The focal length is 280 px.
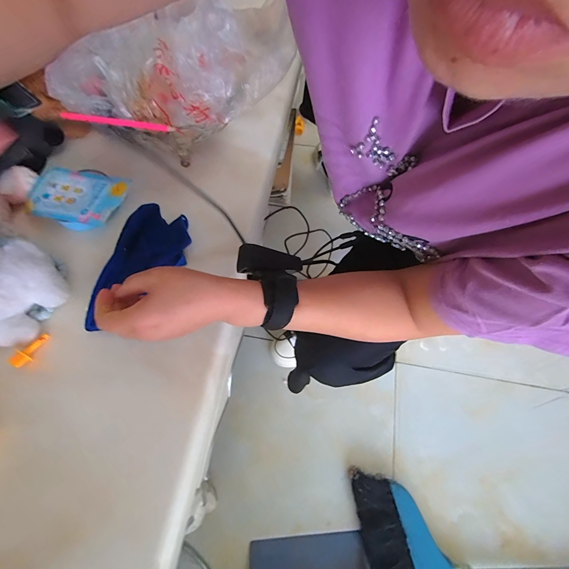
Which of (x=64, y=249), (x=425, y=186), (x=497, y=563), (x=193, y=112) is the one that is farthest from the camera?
(x=497, y=563)

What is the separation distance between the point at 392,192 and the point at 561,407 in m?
0.932

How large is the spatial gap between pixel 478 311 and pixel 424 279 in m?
0.083

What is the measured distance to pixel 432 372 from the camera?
0.774m

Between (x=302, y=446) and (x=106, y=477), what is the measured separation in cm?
52.0

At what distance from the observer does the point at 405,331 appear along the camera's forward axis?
0.982 feet

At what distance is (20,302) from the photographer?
0.350 m

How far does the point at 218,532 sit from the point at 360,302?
0.671 m

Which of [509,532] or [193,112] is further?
[509,532]

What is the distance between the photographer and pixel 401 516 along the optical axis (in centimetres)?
61.3

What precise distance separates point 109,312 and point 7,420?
22.0 cm

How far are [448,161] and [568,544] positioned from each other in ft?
3.085

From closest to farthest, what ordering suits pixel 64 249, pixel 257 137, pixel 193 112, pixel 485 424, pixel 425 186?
pixel 425 186, pixel 193 112, pixel 64 249, pixel 257 137, pixel 485 424

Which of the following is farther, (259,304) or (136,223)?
(136,223)

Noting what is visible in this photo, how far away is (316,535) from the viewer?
0.652 m

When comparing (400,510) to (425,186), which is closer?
(425,186)

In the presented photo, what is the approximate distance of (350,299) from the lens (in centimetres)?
28.1

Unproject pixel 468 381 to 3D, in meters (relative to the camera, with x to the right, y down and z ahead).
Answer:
(0.498, 0.264, 0.767)

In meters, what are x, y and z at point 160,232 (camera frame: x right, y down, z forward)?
(-0.172, -0.072, 0.393)

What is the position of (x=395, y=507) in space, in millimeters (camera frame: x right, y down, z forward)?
(244, 488, 619)

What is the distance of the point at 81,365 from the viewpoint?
36.0 cm

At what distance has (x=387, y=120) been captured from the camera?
22.6 centimetres

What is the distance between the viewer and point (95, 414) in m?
0.331
